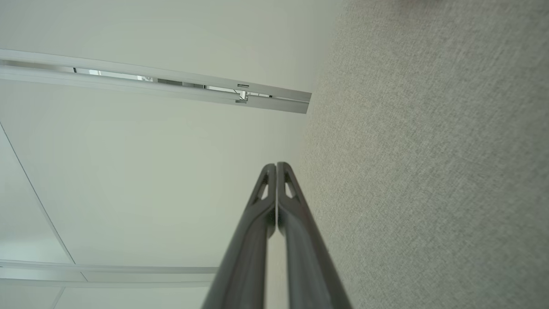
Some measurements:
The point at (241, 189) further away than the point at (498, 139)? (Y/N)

Y

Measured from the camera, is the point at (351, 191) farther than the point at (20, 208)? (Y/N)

N

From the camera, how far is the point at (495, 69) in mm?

about 128 mm

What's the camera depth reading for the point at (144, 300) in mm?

about 1120 mm

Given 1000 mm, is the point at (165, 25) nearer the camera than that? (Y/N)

Y

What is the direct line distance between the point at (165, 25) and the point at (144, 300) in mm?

about 1269 mm

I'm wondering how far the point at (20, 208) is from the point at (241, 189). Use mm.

about 862 mm

